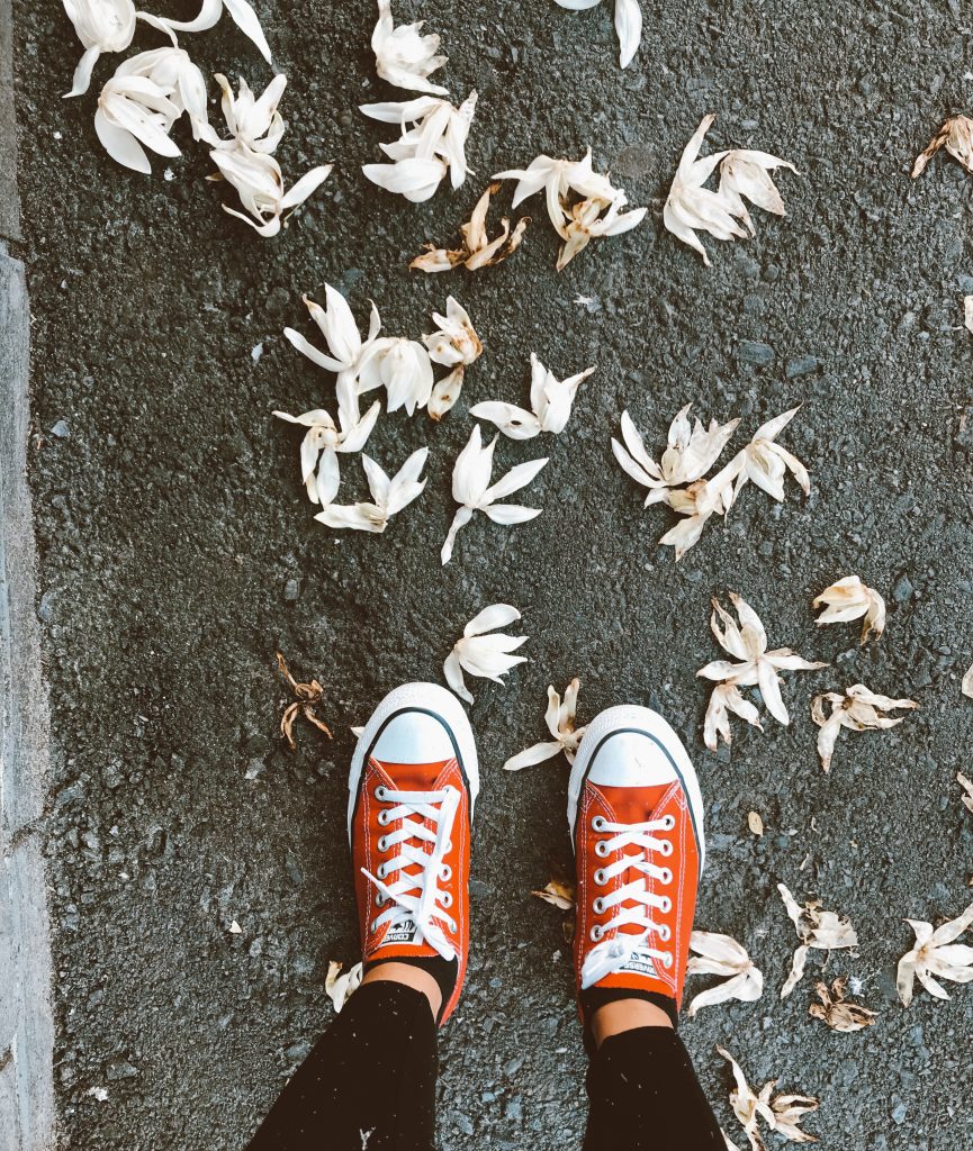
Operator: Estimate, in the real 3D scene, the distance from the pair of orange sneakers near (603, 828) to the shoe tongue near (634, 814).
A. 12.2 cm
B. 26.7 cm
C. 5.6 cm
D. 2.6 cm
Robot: D
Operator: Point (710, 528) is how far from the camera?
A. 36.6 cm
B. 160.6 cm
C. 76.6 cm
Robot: C
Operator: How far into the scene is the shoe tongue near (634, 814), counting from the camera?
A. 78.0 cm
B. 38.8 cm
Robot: A
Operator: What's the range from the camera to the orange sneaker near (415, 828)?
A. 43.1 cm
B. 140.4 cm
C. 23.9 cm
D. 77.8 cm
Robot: D
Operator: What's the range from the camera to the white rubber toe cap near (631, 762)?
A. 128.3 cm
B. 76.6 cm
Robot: B
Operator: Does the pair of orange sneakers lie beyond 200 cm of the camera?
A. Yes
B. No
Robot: B
